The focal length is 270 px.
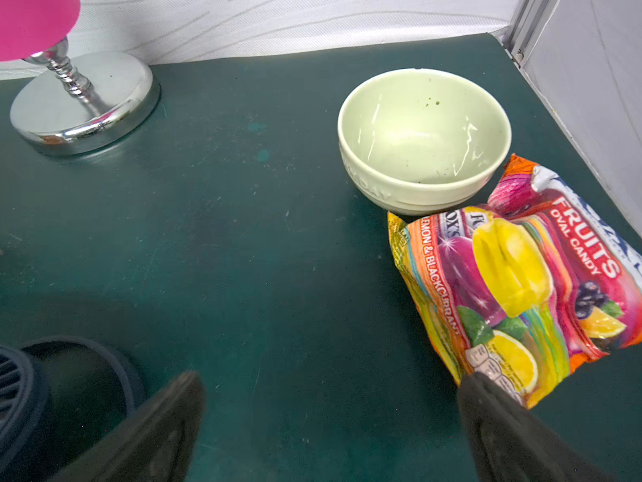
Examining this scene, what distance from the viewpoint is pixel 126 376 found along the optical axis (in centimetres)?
17.5

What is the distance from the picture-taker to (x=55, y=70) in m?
0.28

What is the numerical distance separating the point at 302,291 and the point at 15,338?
0.21 metres

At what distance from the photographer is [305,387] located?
0.577ft

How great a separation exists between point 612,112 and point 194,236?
42.3 centimetres

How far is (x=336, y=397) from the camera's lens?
0.17 m

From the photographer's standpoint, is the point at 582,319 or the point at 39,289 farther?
the point at 39,289

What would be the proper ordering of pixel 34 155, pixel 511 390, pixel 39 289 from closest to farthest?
pixel 511 390 < pixel 39 289 < pixel 34 155

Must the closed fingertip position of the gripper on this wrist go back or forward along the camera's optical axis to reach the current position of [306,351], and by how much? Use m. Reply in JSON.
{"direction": "forward", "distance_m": 0.090}

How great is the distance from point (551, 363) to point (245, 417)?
17.6 cm

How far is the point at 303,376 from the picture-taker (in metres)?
0.18

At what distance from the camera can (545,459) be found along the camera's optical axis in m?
0.06

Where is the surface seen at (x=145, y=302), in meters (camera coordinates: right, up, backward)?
(-0.135, -0.044, -0.210)

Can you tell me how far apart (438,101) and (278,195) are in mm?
158

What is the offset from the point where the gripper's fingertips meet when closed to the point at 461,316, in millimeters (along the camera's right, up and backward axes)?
(76, 10, -55)

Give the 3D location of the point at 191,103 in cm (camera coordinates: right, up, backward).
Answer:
(-15.8, 15.6, -32.8)

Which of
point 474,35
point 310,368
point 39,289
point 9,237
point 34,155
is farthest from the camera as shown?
point 474,35

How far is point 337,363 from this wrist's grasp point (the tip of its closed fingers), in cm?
9.0

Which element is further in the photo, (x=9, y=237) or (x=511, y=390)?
(x=9, y=237)

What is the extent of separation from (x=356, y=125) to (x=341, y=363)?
17.3 centimetres

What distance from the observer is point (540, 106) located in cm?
29.1

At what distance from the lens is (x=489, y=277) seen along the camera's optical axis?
0.15 metres

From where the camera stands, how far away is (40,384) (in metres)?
0.13

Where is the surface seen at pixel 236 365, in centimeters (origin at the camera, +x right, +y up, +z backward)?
(-5.7, -7.8, -18.5)

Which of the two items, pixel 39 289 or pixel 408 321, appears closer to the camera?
pixel 408 321

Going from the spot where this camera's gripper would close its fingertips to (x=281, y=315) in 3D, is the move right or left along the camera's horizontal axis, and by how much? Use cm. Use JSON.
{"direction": "left", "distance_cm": 3.1}

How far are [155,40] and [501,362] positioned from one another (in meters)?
0.50
